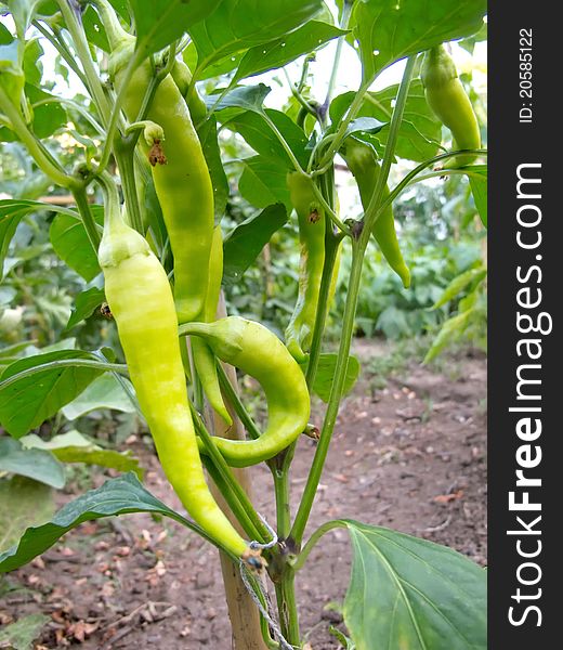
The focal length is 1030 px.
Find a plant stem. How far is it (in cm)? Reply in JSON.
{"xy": [351, 316], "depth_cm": 47.2}
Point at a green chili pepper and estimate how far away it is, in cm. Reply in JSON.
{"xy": [160, 369], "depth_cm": 39.5}
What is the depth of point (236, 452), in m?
0.446
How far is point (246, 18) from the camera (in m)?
0.414
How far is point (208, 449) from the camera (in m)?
0.437
